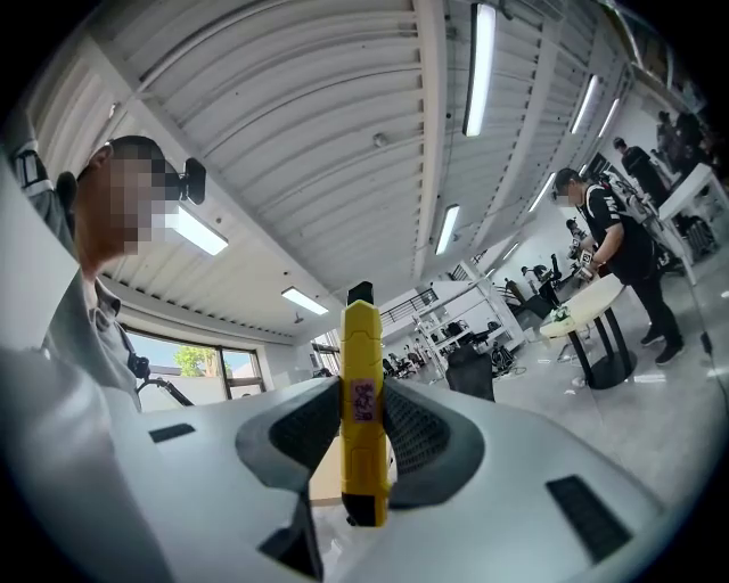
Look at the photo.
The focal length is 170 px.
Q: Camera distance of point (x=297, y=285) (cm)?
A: 287
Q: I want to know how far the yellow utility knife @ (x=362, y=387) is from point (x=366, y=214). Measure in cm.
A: 237
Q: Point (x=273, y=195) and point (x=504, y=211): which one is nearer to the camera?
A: point (x=273, y=195)
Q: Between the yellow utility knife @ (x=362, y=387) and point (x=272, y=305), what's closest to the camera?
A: yellow utility knife @ (x=362, y=387)
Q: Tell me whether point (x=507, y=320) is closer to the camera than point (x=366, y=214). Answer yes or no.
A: no
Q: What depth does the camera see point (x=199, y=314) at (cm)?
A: 226
